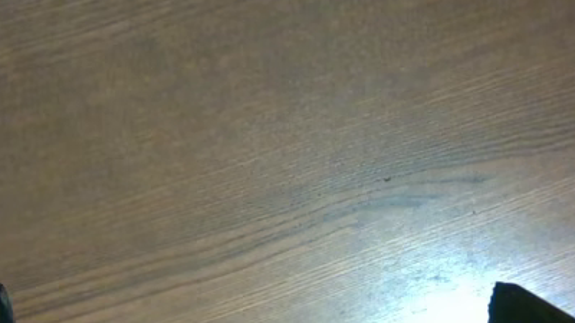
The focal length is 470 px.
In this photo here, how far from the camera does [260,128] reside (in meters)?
0.314

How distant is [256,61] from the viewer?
311mm

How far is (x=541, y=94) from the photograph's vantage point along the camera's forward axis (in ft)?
1.165

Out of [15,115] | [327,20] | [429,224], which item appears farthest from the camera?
[429,224]

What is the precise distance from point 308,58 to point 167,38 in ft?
0.314

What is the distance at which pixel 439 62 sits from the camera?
33.8 centimetres

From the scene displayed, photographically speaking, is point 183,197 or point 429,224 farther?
point 429,224

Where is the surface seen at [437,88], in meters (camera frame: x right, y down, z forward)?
(0.105, -0.052, 0.338)

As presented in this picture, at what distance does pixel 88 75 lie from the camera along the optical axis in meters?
0.289

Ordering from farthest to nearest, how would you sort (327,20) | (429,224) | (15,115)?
(429,224)
(327,20)
(15,115)

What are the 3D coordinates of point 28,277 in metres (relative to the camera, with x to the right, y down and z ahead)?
(-0.168, 0.076, 0.288)

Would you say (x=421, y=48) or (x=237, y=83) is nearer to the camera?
(x=237, y=83)

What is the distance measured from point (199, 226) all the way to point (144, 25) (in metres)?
0.138

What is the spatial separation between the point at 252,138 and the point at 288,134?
25 millimetres

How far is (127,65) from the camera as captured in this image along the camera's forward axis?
0.294m

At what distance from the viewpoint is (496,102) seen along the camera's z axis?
348mm

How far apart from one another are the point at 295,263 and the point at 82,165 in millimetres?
156

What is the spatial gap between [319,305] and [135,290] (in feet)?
0.410

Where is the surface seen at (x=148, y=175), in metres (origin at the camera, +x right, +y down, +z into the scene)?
(-0.092, 0.009, 0.300)

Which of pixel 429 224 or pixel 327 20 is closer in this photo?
pixel 327 20

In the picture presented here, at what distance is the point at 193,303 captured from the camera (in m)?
0.311

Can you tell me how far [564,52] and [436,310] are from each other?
0.210 m

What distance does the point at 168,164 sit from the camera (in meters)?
0.303
